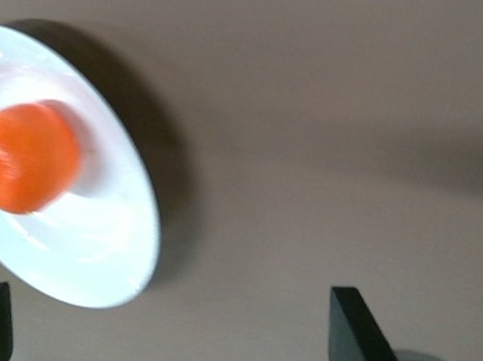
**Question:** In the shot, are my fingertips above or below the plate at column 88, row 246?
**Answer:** Below.

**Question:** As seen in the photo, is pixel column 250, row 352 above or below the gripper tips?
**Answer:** Below.

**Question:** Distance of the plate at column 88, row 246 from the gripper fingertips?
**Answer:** 26.1 cm.

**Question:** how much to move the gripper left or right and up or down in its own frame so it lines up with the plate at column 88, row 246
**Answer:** 7.9 cm left / 7.7 cm down.

